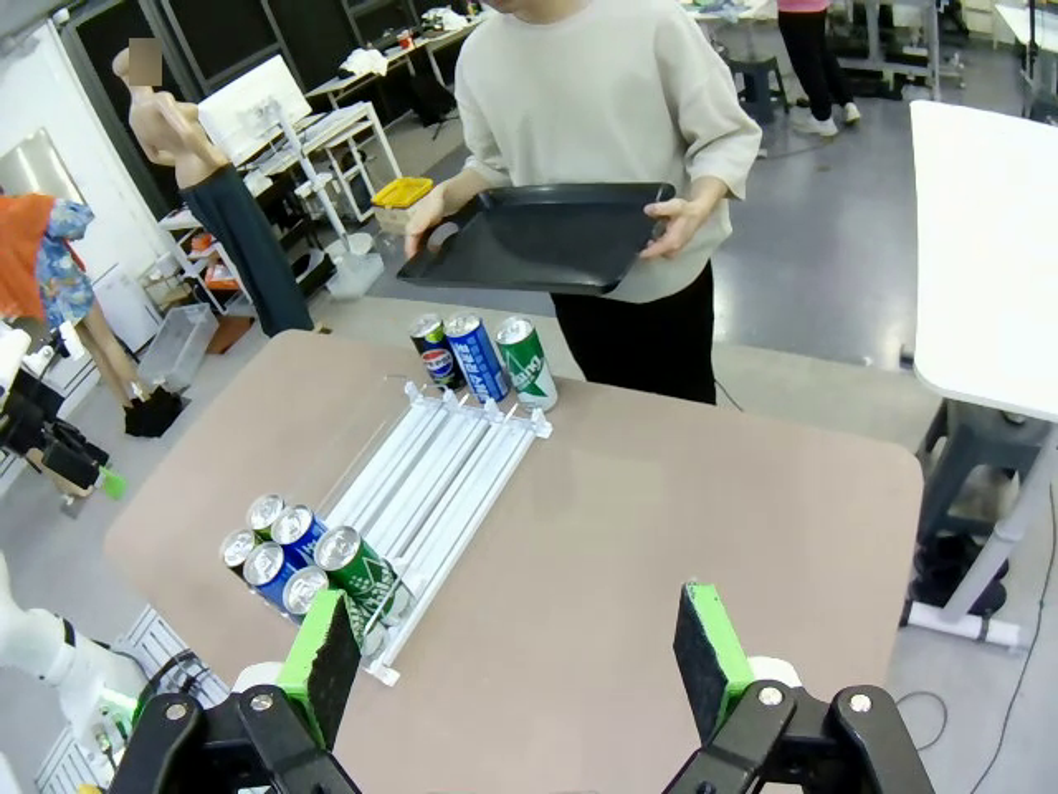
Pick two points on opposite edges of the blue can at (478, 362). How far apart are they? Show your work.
True span ~ 12.8 cm
Edges: (458, 315), (494, 399)
Span in pixels = sqrt((494 - 458)**2 + (399 - 315)**2) = 91 px
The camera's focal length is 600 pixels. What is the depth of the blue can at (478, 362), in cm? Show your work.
Distance = focal length * true span / span in pixels = 600 * 12.8 / 91 = 84.4 cm
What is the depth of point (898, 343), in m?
1.861
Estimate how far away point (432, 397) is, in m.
0.867
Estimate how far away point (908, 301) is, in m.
1.981
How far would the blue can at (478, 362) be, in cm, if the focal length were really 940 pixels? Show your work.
Distance = focal length * true span / span in pixels = 940 * 12.8 / 91 = 132.2 cm
